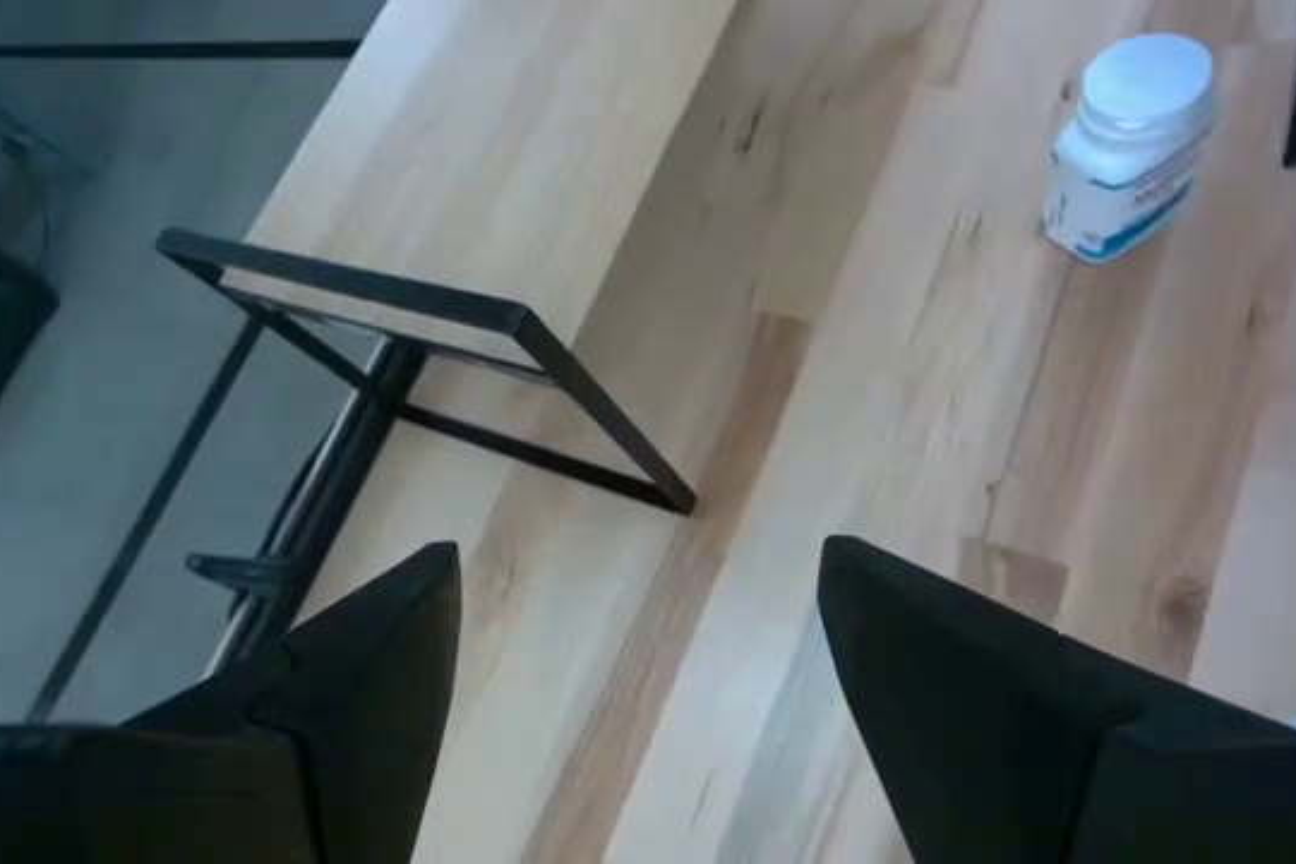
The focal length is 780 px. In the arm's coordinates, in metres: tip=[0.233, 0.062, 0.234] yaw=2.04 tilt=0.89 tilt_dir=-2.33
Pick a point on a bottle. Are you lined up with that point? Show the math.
Bottle: at (1138, 130)
Going straight down, the gripper lands at: (831, 741)
Error right in the image ≈ 0.149 m
Error up in the image ≈ 0.198 m
Image right, in the arm's axes = (cos(yaw), sin(yaw)) = (cos(2.04), sin(2.04)) = (-0.452, 0.892)
Image up, in the arm's axes = (-sin(yaw), cos(yaw)) = (-0.892, -0.452)
Move = error right * image right + error up * image up = 0.149 * (-0.452, 0.892) + 0.198 * (-0.892, -0.452) = (-0.244, 0.043) m
Target = tip + move = (0.233, 0.062) + (-0.244, 0.043) = (-0.011, 0.105) m
Length of the move = sqrt((-0.244)^2 + 0.043^2) = 0.248 m
Lined up (within 0.02 m)? 0.248 >= 0.02, so no
